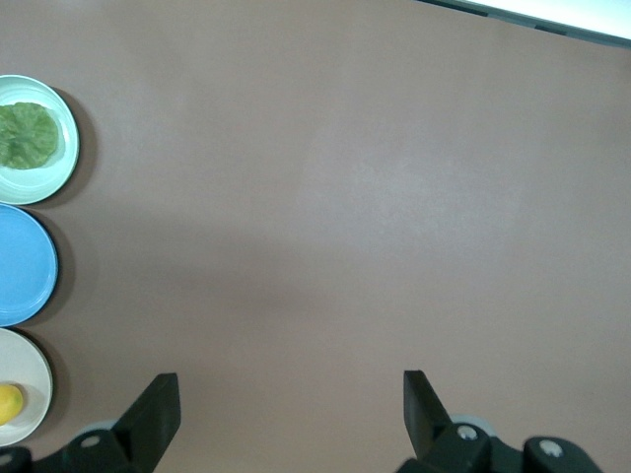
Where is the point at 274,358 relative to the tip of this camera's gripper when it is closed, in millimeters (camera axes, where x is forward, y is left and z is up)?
(448, 59, -133)

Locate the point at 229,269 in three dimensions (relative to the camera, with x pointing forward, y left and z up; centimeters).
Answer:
(60.8, 14.1, -5.0)

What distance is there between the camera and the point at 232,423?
0.622 m

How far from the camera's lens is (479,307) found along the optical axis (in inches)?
23.22

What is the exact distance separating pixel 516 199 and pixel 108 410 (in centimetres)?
73.9

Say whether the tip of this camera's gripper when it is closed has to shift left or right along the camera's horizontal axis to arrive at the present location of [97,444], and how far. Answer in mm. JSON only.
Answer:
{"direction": "left", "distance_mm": 48}

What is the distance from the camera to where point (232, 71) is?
58.9 cm

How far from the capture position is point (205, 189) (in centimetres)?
60.2

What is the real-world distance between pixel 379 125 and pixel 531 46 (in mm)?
253

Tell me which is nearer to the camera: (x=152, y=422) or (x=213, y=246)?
(x=152, y=422)

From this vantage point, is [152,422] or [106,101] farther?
[106,101]

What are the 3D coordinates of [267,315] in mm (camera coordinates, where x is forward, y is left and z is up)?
(609, 80, -124)

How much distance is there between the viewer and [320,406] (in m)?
0.613

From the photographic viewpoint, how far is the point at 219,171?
59.9cm

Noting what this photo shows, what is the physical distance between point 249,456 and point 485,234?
522mm

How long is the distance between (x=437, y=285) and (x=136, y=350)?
1.630 feet

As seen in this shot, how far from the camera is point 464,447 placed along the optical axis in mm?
98

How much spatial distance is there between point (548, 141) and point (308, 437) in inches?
23.44

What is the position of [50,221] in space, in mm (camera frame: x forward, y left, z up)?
(615, 435, 27)

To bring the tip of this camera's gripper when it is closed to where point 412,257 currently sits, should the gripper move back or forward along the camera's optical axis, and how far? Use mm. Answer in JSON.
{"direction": "forward", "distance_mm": 427}

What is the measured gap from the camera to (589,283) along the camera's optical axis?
1.897ft

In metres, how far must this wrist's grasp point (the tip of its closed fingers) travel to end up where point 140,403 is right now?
0.062

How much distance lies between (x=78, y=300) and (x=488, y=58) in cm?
75.1

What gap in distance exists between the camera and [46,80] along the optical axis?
60.2 centimetres

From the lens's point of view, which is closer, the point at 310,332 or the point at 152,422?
the point at 152,422
